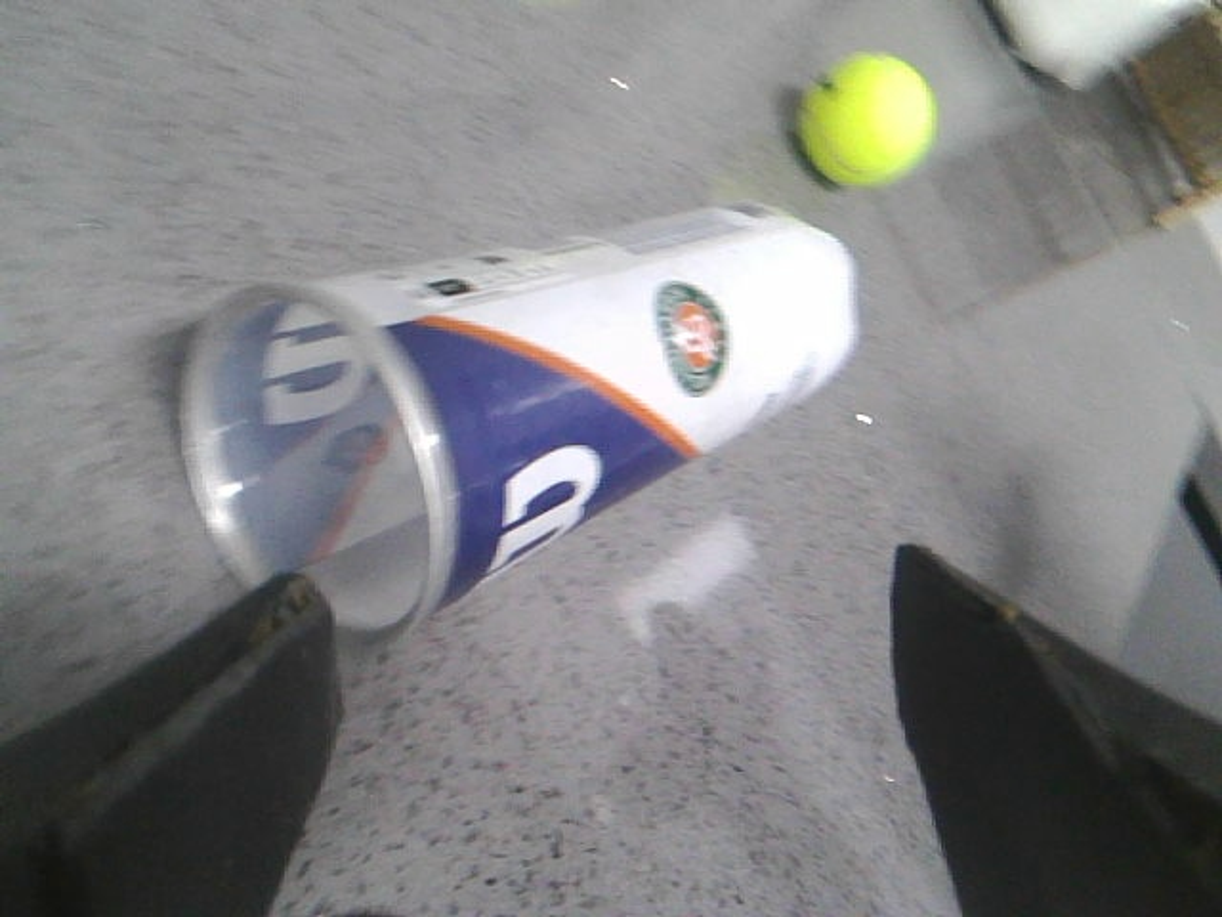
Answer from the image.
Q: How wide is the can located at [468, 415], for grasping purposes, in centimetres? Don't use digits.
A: Seven centimetres.
